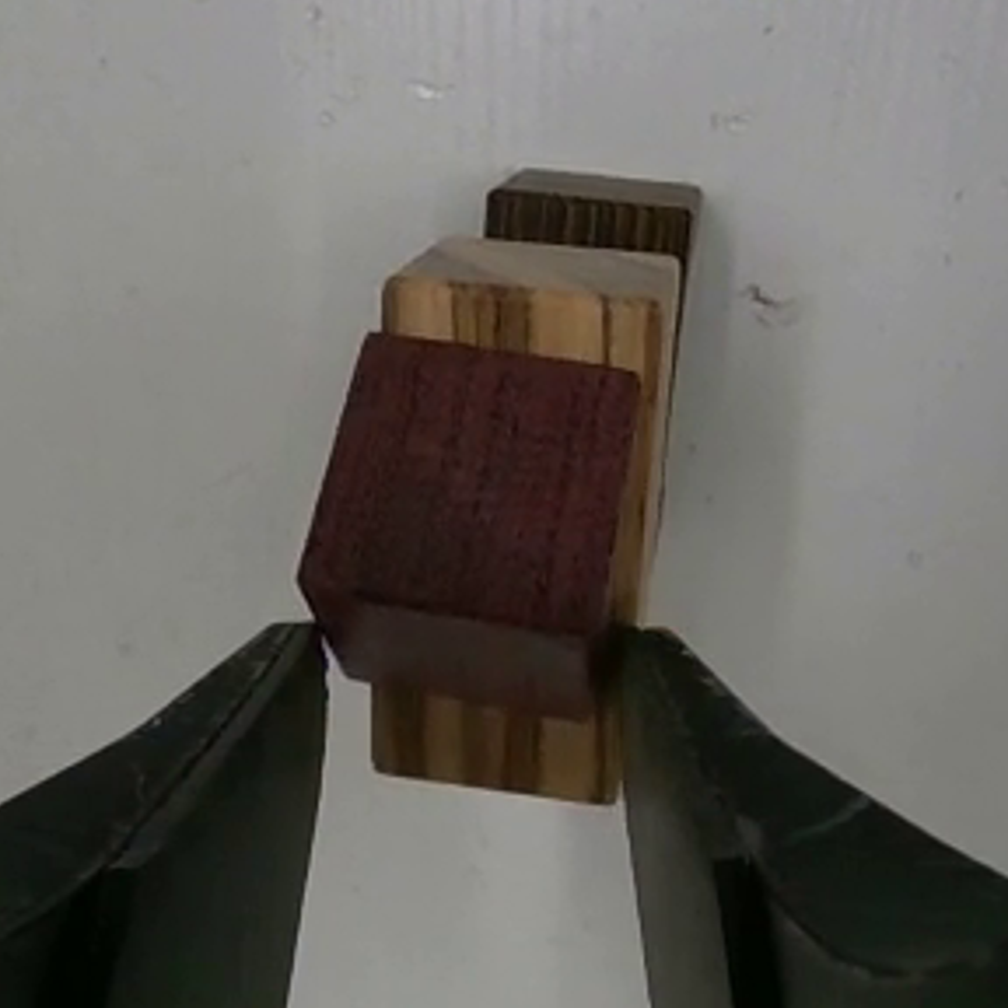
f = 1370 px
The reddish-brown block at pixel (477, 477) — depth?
It's roughly 13.6 centimetres from the lens.
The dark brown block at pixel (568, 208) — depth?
It's roughly 19.3 centimetres from the lens.
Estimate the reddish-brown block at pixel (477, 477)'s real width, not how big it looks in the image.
About 2.9 centimetres across.
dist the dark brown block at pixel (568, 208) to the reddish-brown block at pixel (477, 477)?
The distance is about 7.0 centimetres.
